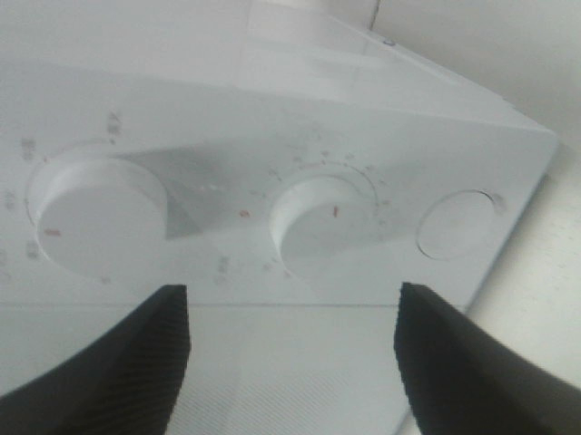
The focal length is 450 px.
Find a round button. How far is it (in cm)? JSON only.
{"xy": [100, 217], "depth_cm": 13.7}
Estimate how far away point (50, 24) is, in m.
0.161
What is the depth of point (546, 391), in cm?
7.1
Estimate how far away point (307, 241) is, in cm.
15.8
